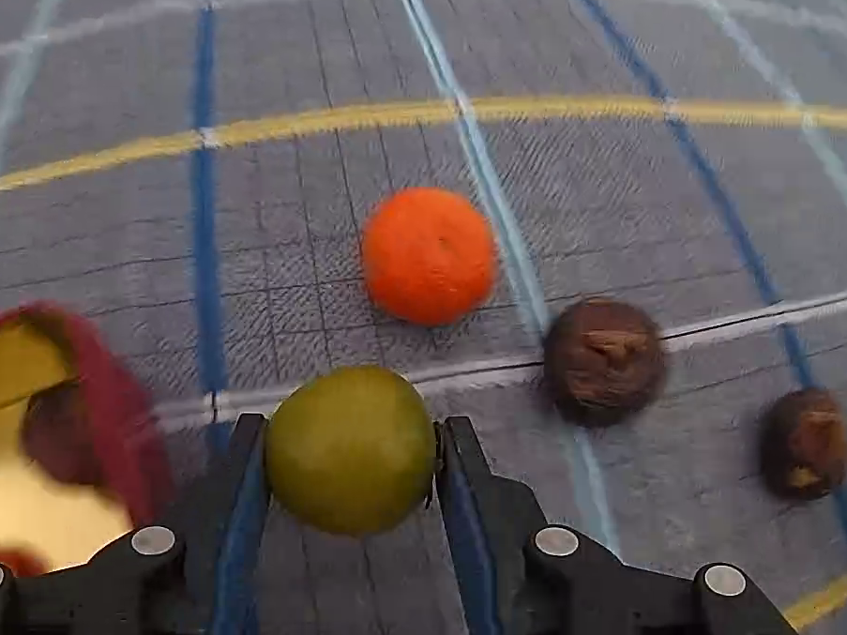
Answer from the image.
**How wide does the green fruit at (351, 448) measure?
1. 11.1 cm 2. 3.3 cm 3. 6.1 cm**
2

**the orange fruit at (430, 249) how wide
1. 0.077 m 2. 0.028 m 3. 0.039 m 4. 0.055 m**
3

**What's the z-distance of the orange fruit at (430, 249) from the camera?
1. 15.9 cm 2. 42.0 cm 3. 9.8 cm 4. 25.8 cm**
1

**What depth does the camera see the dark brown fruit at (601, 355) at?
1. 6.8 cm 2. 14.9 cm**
2

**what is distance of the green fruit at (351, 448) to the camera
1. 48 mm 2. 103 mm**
2

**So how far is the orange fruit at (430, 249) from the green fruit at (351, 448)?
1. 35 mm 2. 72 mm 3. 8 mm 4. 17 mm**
2

